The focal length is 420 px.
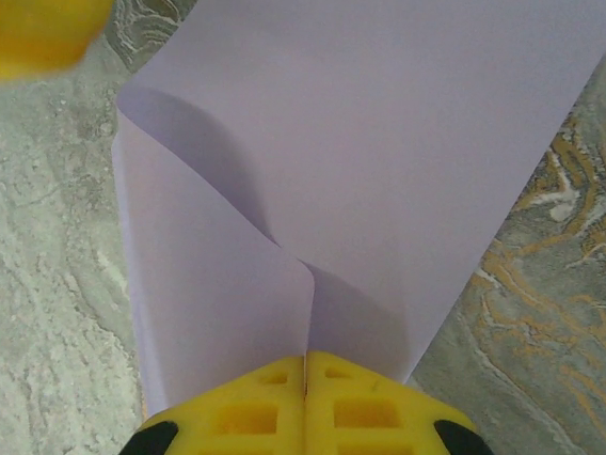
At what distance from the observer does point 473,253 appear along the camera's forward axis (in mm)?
93

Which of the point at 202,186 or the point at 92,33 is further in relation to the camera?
the point at 202,186

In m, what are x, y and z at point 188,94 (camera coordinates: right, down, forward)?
(-0.031, -0.036, 0.111)

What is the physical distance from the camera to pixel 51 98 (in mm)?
122

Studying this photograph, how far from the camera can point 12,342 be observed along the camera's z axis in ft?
0.38

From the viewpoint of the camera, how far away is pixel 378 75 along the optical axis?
3.96 inches

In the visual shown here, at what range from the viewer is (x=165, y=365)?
0.339ft

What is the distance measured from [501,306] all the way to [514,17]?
0.215 feet

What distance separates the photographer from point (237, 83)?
109 millimetres

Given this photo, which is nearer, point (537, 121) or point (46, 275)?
point (537, 121)

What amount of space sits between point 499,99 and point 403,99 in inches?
0.84

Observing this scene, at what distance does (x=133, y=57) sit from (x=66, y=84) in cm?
2.3

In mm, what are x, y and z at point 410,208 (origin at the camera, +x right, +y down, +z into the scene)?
(25, -4, 96)

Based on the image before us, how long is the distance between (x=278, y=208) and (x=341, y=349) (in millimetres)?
36

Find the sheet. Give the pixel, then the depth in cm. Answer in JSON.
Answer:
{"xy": [385, 122], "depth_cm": 9.9}

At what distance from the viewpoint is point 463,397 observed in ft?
0.30

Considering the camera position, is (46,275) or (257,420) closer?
(257,420)

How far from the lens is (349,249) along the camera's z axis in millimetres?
98
